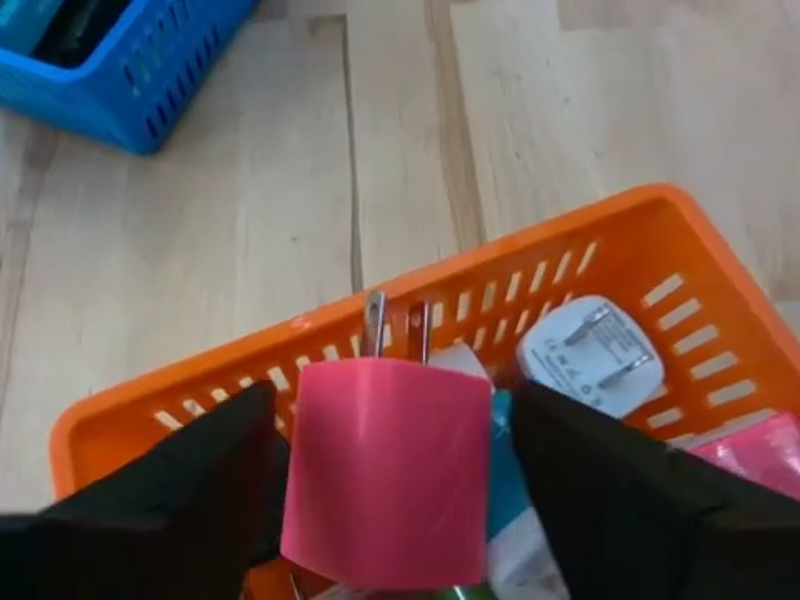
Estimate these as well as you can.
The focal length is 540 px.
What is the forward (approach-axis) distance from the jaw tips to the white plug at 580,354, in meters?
0.020 meters
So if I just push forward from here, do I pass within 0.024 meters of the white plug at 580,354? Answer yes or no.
no
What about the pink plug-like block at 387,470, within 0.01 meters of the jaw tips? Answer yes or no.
no
